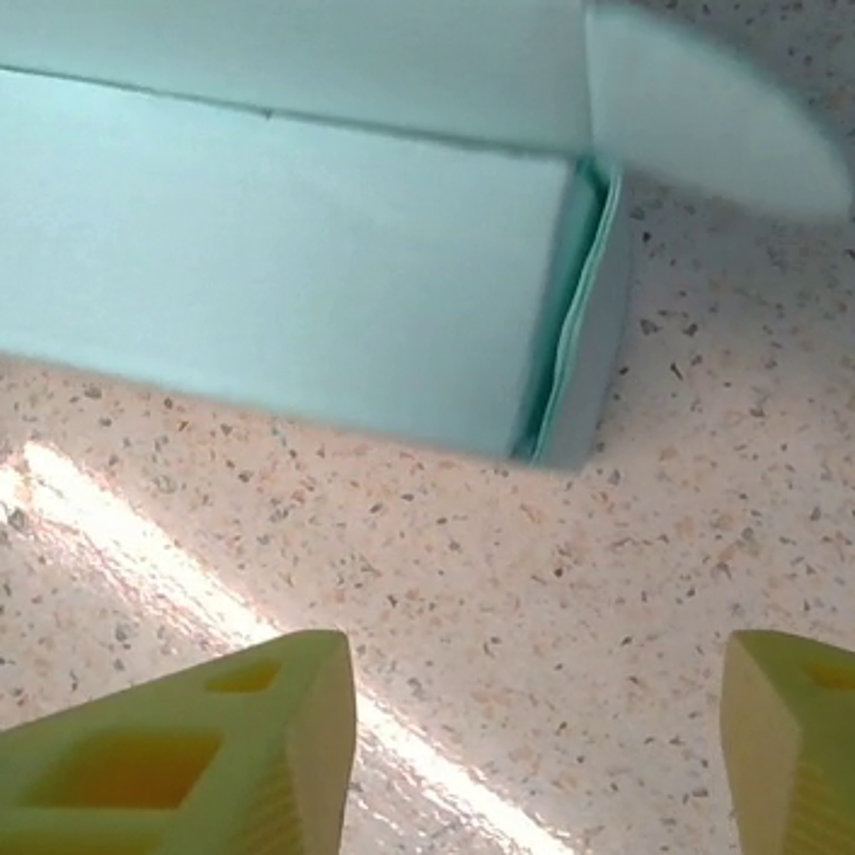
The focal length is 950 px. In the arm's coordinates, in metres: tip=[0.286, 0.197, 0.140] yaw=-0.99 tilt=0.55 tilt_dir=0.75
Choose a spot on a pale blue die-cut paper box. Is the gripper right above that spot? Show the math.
Pale blue die-cut paper box: at (289, 182)
Spot straight below the gripper: (593, 519)
Offset right in the picture ≈ -0.036 m
Offset up in the picture ≈ 0.057 m
Picture right, in the arm's axes = (cos(yaw), sin(yaw)) = (cos(-0.99), sin(-0.99)) = (0.549, -0.836)
Picture up, in the arm's axes = (-sin(yaw), cos(yaw)) = (0.836, 0.549)
Move = offset right × picture right + offset up × picture up = -0.036 × (0.549, -0.836) + 0.057 × (0.836, 0.549) = (0.028, 0.061) m
New position = tip + move = (0.286, 0.197) + (0.028, 0.061) = (0.314, 0.258) m
Distance to move = √(0.028² + 0.061²) = 0.067 m
Lined up (within 0.02 m)? 0.067 ≥ 0.02, so no
